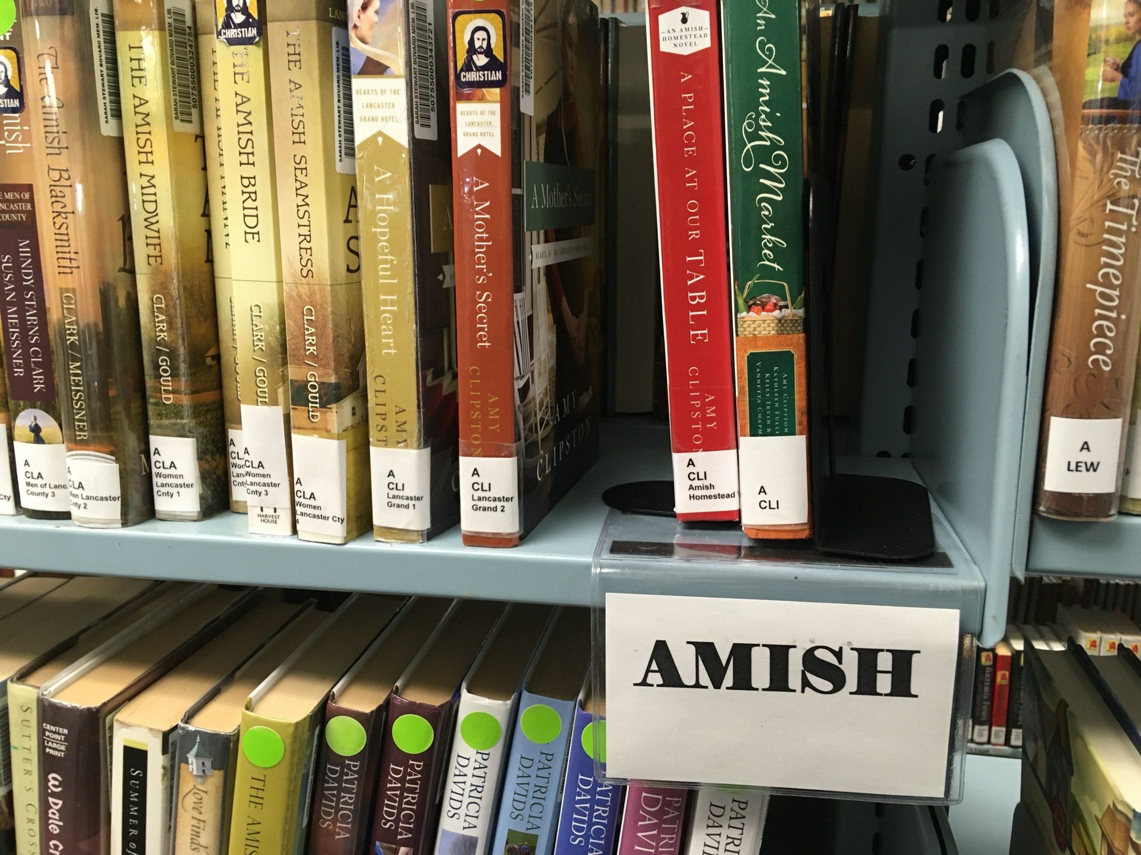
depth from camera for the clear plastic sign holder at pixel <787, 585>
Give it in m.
around 0.393m
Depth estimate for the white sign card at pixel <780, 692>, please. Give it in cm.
around 40.2cm
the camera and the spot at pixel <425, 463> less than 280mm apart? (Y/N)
N
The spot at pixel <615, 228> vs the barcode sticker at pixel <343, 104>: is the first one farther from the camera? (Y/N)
Y
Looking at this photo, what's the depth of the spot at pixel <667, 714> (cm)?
around 41.0cm
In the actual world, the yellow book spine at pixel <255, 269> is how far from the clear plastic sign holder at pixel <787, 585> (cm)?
around 22.5cm
